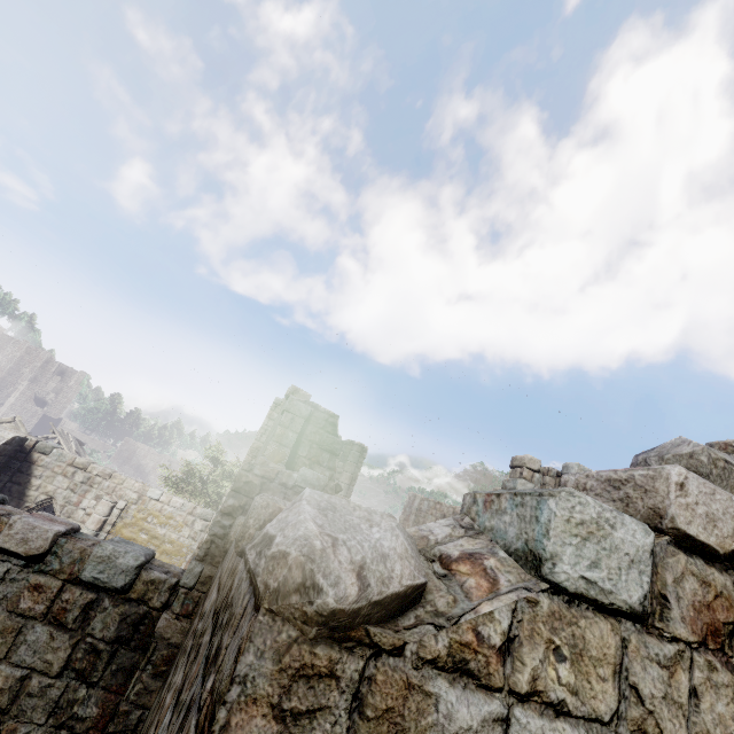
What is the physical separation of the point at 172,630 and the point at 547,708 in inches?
201

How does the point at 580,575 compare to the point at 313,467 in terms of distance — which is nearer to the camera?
the point at 580,575

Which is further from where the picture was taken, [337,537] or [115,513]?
[115,513]

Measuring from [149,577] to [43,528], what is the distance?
5.05 ft

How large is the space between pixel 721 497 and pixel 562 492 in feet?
4.10

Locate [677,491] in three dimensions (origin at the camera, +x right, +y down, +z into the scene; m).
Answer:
(1.84, 0.74, 2.18)

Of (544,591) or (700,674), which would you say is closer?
(544,591)

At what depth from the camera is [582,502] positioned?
1.88 metres

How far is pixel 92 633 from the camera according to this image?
485 cm

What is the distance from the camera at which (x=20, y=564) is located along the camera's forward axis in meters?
4.81

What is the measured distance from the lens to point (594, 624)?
5.85ft

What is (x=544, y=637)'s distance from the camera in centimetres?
168

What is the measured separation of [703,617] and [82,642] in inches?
260

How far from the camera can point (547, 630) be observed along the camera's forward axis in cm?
169

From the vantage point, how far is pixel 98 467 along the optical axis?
17.1m

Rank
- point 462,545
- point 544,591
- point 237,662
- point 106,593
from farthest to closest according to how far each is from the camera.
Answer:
point 106,593
point 462,545
point 544,591
point 237,662

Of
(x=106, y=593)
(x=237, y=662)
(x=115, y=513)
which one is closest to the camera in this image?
(x=237, y=662)

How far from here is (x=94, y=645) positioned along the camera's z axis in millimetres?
4824

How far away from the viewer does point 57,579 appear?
4.89 meters

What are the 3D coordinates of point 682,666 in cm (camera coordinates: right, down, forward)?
(163, 155, 189)

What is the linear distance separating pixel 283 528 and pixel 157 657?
4.98 metres

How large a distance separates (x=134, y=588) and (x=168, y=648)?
0.93 meters

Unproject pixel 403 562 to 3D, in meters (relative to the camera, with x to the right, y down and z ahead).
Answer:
(0.16, 0.88, 1.65)
